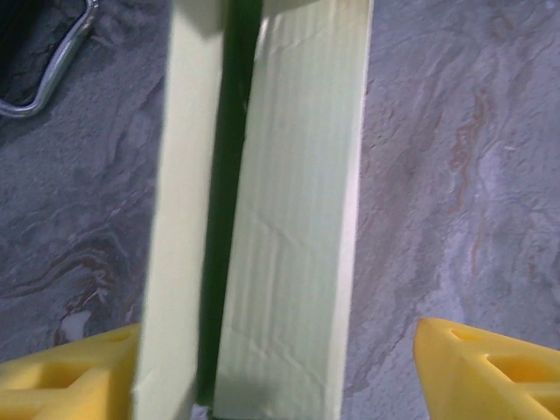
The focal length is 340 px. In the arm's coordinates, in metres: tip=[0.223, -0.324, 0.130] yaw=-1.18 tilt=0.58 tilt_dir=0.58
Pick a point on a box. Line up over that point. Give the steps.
Box: at (249, 284)
Where the gripper would land: (289, 339)
Error right in the image ≈ -0.005 m
Error up in the image ≈ 0.016 m
Image right, in the arm's axes = (cos(yaw), sin(yaw)) = (cos(-1.18), sin(-1.18)) = (0.381, -0.925)
Image up, in the arm's axes = (-sin(yaw), cos(yaw)) = (0.925, 0.381)
Move = error right × image right + error up × image up = -0.005 × (0.381, -0.925) + 0.016 × (0.925, 0.381) = (0.013, 0.011) m
Target = tip + move = (0.223, -0.324) + (0.013, 0.011) = (0.236, -0.313) m
Length of the move = √(0.013² + 0.011²) = 0.017 m
Already lined up (within 0.02 m)? 0.017 < 0.02, so yes
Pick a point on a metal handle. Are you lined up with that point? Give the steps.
Metal handle: at (65, 52)
Where the gripper would land: (289, 339)
Error right in the image ≈ -0.162 m
Error up in the image ≈ 0.155 m
Image right, in the arm's axes = (cos(yaw), sin(yaw)) = (cos(-1.18), sin(-1.18)) = (0.381, -0.925)
Image up, in the arm's axes = (-sin(yaw), cos(yaw)) = (0.925, 0.381)
Move = error right × image right + error up × image up = -0.162 × (0.381, -0.925) + 0.155 × (0.925, 0.381) = (0.082, 0.209) m
Target = tip + move = (0.223, -0.324) + (0.082, 0.209) = (0.305, -0.115) m
Length of the move = √(0.082² + 0.209²) = 0.225 m
Lined up (within 0.02 m)? 0.225 ≥ 0.02, so no
